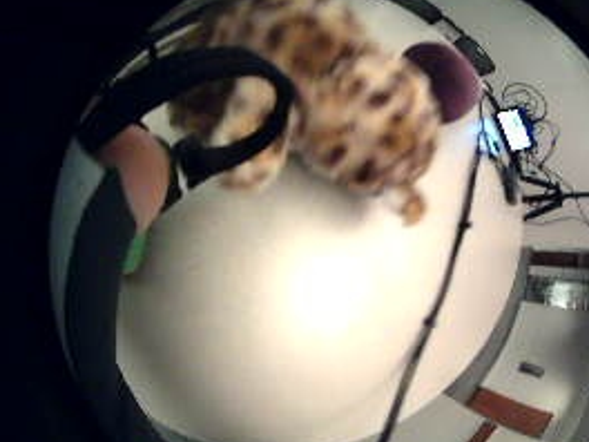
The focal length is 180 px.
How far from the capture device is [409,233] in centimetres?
12.7

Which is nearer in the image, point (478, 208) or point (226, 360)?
point (226, 360)

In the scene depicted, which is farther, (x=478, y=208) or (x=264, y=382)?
(x=478, y=208)

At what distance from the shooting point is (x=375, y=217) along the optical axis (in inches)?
4.79

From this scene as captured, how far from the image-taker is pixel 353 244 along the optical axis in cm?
11.7

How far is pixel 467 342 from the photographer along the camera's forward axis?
0.131m

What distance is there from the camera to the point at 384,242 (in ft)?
0.398

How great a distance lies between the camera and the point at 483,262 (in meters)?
0.151

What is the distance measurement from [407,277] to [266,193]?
124 mm

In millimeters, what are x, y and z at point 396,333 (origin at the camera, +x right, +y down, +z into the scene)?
(81, 94, 115)

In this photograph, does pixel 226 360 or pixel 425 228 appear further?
pixel 425 228

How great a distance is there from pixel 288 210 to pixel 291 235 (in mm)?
15

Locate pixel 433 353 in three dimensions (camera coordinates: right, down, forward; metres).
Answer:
(0.145, 0.146, 0.120)

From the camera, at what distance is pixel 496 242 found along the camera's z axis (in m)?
0.166

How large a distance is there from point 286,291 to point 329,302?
2.9 centimetres

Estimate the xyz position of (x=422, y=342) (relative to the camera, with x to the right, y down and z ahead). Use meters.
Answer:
(0.118, 0.117, 0.117)

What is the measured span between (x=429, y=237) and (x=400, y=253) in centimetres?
4.0

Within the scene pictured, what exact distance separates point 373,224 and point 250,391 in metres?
0.156

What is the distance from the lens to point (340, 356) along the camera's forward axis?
106 millimetres

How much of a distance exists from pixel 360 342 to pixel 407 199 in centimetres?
10.8

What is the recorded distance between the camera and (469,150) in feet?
0.546
